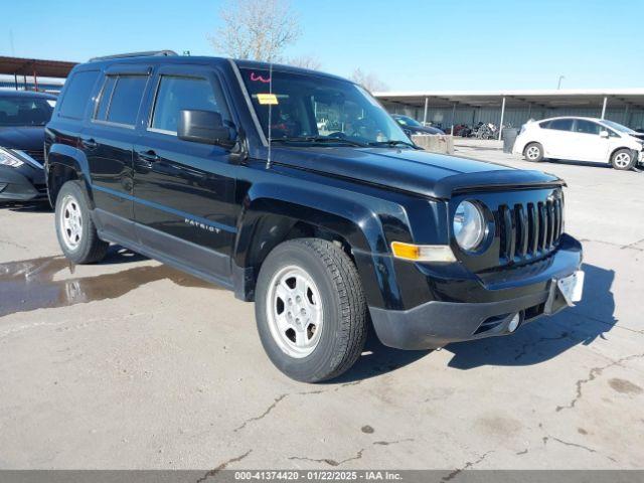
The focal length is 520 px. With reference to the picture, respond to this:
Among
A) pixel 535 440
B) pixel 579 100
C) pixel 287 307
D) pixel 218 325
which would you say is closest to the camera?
pixel 535 440

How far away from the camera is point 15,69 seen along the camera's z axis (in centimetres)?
2544

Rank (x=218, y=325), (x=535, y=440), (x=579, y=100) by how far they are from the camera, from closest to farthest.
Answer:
(x=535, y=440), (x=218, y=325), (x=579, y=100)

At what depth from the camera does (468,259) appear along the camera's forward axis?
2.71 meters

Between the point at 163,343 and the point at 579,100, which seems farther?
the point at 579,100

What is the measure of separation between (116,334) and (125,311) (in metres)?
0.46

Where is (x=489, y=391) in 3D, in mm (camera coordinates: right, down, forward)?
(1030, 925, 3213)

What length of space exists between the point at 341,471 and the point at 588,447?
51.6 inches

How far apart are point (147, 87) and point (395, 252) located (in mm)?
2696

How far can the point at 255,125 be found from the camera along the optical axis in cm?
343

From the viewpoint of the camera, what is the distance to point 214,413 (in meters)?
2.86

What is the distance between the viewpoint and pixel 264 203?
3.19 meters

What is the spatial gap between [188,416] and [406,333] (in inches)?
49.1

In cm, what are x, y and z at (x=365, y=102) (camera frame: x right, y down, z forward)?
(37, -117, 439)

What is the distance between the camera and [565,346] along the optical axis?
3.90 metres

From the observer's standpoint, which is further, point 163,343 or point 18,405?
point 163,343

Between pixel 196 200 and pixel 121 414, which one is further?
pixel 196 200

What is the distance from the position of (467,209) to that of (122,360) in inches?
92.9

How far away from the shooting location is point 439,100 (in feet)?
144

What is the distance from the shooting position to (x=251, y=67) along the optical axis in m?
3.73

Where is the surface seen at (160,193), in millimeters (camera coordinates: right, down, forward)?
(-1236, -366, 4000)

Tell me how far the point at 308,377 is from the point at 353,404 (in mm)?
306

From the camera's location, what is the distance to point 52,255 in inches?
227
